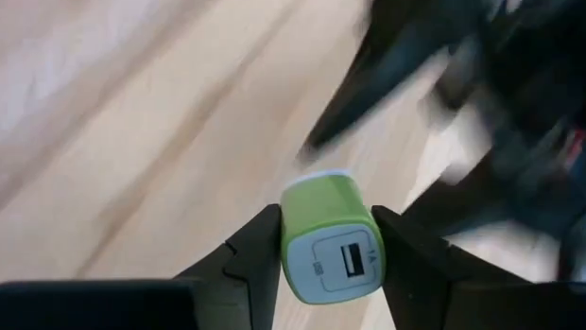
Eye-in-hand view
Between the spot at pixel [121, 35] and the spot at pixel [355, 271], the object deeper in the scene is the spot at pixel [121, 35].
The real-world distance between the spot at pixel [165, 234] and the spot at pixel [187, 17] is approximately 14.1 centimetres.
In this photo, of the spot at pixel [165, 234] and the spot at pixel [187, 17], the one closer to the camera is the spot at pixel [165, 234].
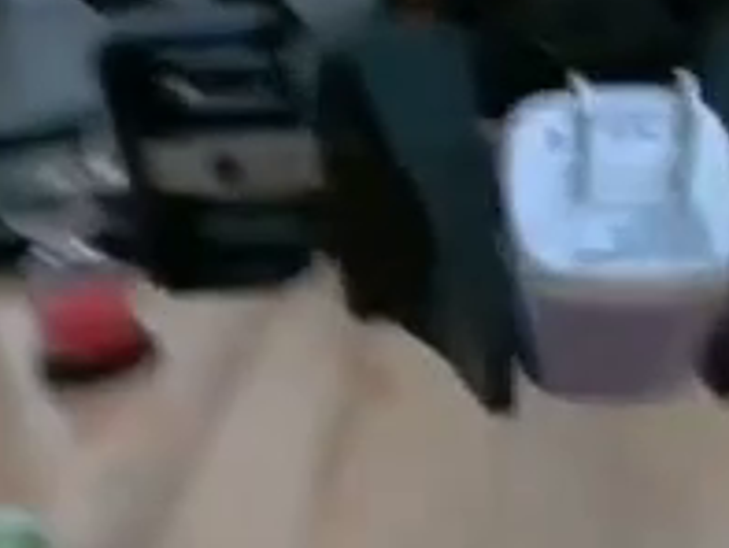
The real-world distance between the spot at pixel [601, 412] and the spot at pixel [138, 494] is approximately 15.3 centimetres.
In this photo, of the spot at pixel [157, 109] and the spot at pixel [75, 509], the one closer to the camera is the spot at pixel [157, 109].
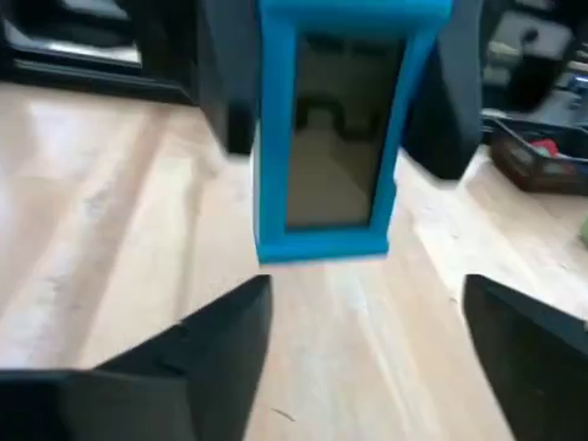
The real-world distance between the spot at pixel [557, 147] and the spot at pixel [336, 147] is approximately 57.0 centimetres.
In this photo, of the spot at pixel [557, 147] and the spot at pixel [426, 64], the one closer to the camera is the spot at pixel [426, 64].
